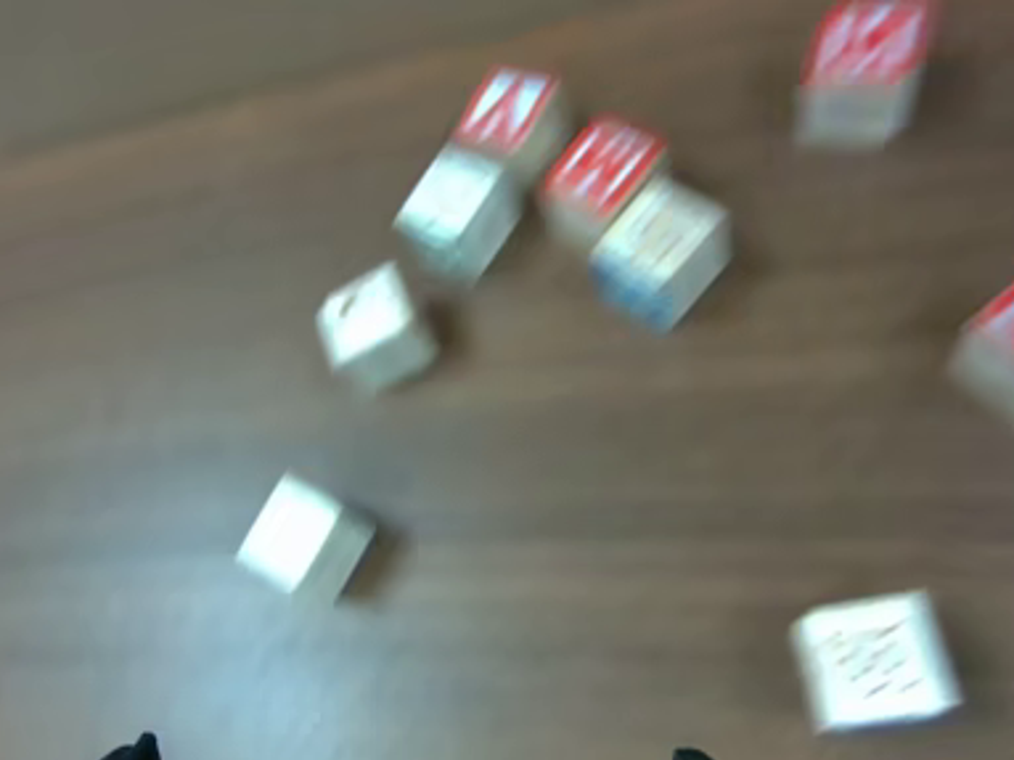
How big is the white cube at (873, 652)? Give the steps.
Actual span ≈ 3.1 cm
Edge pixels: (863, 598), (887, 721)
Span in pixels = √((887 - 863)² + (721 - 598)²) = 125 px
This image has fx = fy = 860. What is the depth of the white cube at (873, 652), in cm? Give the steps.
Depth = focal length · actual span / span in pixels = 860 · 3.1 / 125 = 21.3 cm
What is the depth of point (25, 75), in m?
0.42
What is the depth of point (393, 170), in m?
0.37
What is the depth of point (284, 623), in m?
0.32
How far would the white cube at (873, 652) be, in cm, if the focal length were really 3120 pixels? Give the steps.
Depth = focal length · actual span / span in pixels = 3120 · 3.1 / 125 = 77.4 cm
